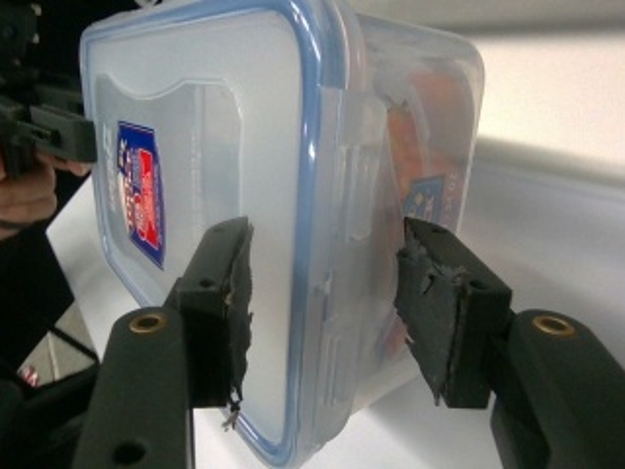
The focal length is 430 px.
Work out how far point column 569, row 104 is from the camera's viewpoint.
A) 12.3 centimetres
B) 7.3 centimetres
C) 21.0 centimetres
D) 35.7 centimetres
C) 21.0 centimetres
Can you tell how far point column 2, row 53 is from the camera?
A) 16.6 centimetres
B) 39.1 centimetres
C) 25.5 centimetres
C) 25.5 centimetres
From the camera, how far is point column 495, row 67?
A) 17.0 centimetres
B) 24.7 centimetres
B) 24.7 centimetres
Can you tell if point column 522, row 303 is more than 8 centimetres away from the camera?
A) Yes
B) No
A) Yes
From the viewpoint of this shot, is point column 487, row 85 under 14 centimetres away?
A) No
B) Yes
A) No
